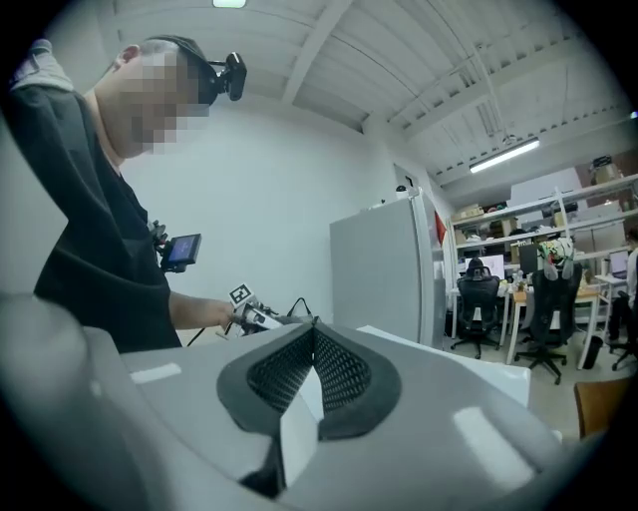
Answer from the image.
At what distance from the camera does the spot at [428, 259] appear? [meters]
0.457 m
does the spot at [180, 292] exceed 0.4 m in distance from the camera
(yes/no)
yes
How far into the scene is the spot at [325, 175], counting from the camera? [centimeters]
106.7 cm
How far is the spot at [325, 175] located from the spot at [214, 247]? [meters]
0.896 m
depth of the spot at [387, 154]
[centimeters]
114.3 cm
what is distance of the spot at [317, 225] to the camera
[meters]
0.986 m
